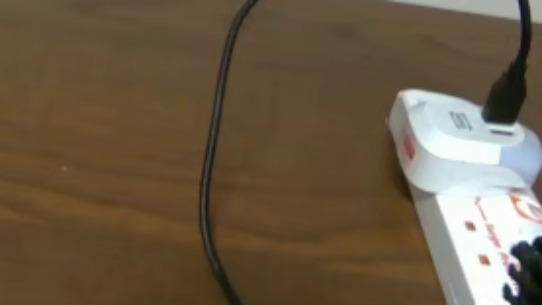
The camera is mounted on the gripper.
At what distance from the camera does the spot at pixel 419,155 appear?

around 0.356 m

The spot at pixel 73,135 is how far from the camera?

around 0.371 m

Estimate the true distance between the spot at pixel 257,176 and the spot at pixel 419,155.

around 0.090 m

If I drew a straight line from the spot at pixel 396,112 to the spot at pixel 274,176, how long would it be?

around 0.082 m

